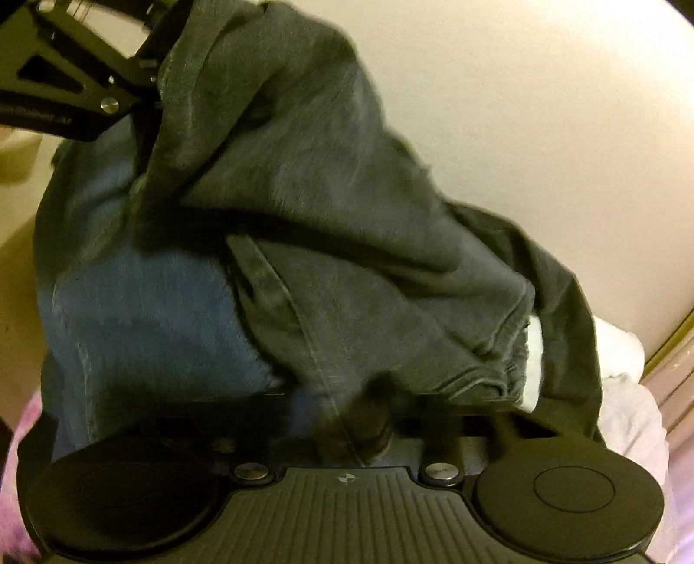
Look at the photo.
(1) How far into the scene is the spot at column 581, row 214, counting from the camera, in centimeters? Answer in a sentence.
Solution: It's 50.3 centimetres away.
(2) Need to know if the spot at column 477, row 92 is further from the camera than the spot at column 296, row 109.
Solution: Yes.
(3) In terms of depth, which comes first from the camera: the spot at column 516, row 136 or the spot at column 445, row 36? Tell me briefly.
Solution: Closer: the spot at column 445, row 36
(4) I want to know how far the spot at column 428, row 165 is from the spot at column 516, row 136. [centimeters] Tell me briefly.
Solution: 16.2 centimetres or so.
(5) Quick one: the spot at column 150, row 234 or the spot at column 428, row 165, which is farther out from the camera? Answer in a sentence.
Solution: The spot at column 428, row 165 is farther.
